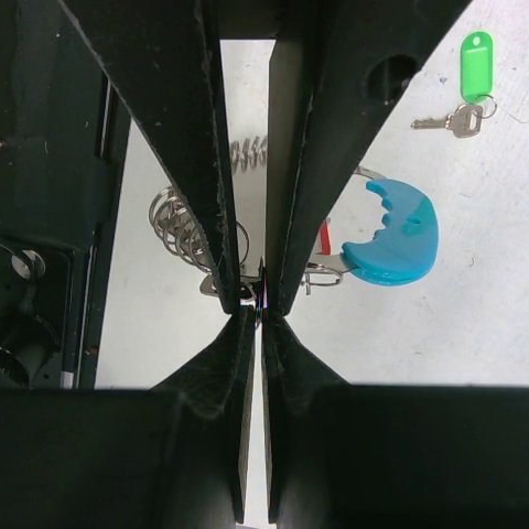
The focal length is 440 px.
Which way does the green tag need to move, left or right, to be horizontally centred in the photo?

left

Is the gripper opening of 3.6 cm wide enough to fit around the green tag?

Yes

